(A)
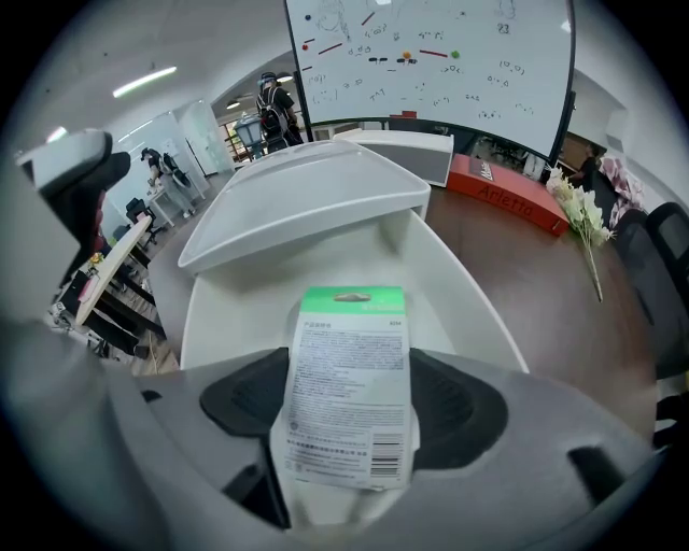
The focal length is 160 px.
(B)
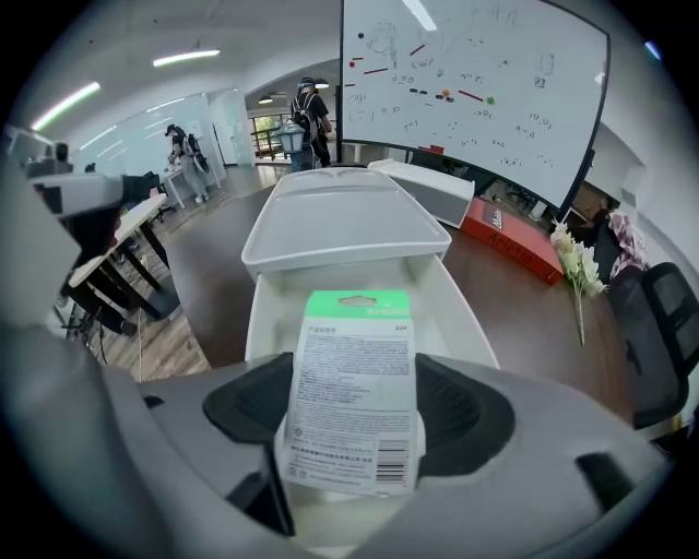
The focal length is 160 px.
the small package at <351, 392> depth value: 75 millimeters
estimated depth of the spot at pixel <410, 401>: 70 millimeters
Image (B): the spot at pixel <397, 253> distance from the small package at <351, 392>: 110 millimeters
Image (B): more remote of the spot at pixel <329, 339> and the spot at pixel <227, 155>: the spot at pixel <227, 155>
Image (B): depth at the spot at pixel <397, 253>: 140 millimeters
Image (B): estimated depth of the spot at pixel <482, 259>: 255 millimeters
